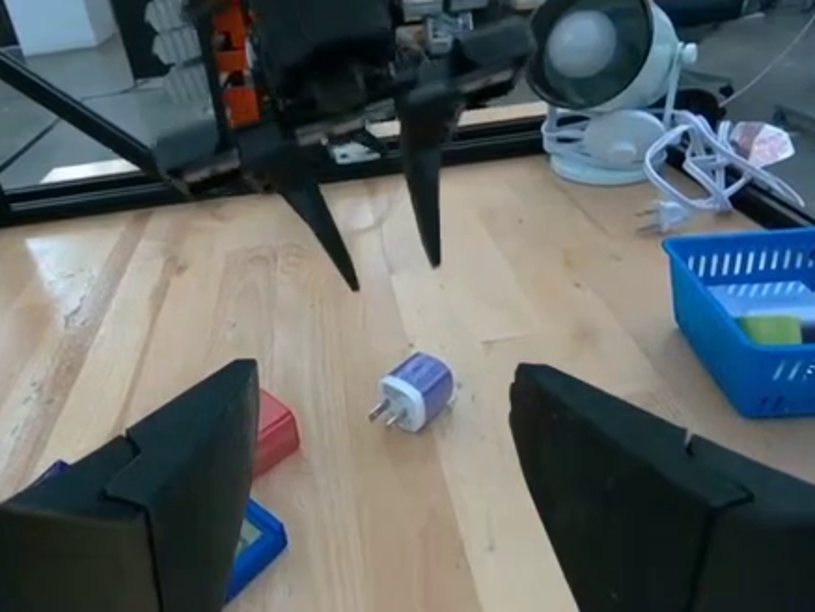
Does the purple-and-white plug surpass 9 cm in width? No
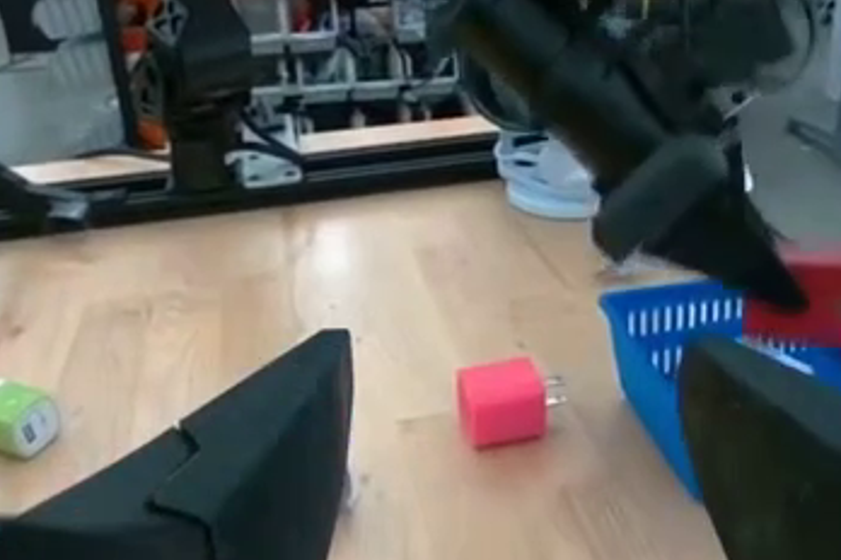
Does the pink block at pixel (x=499, y=389) surpass 1.8 cm in width? Yes
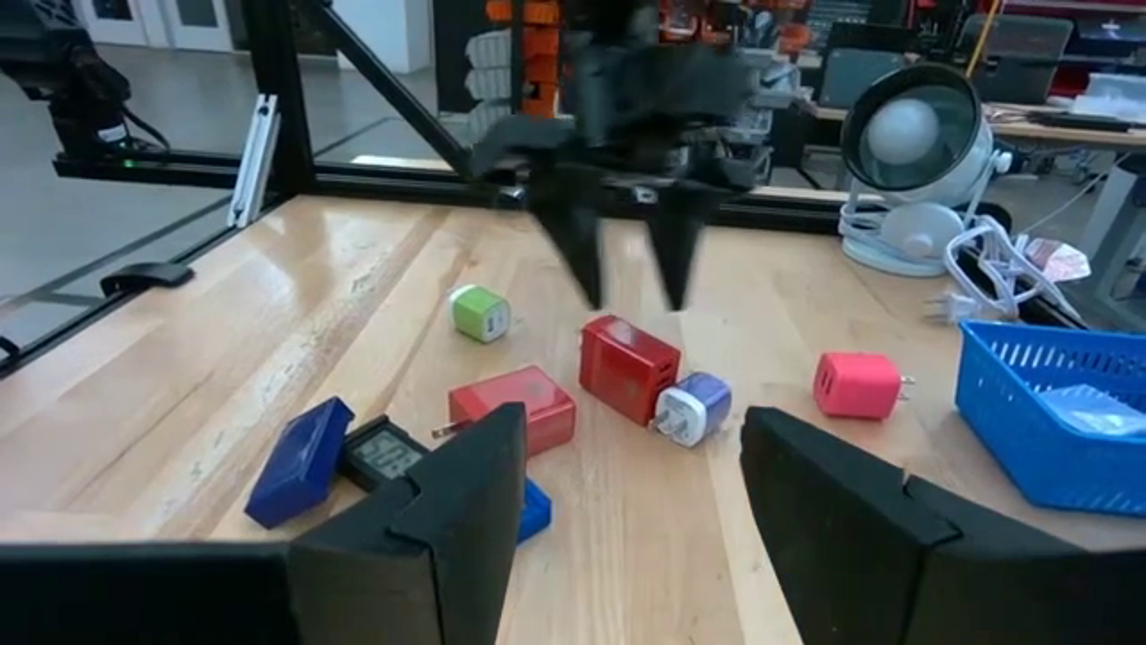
Does the green block surpass 6 cm in width? No
